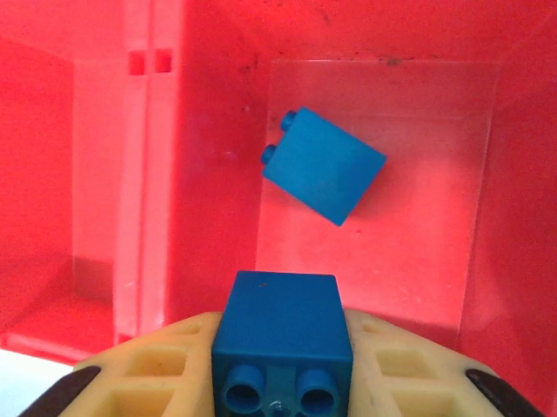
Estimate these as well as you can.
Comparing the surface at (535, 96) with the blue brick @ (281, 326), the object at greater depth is the surface at (535, 96).
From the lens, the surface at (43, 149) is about 185 millimeters away.
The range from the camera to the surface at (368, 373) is 62 millimeters.
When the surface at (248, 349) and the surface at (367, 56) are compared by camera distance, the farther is the surface at (367, 56).
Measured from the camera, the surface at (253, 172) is 159 millimeters away.
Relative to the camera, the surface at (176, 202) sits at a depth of 105 millimeters.
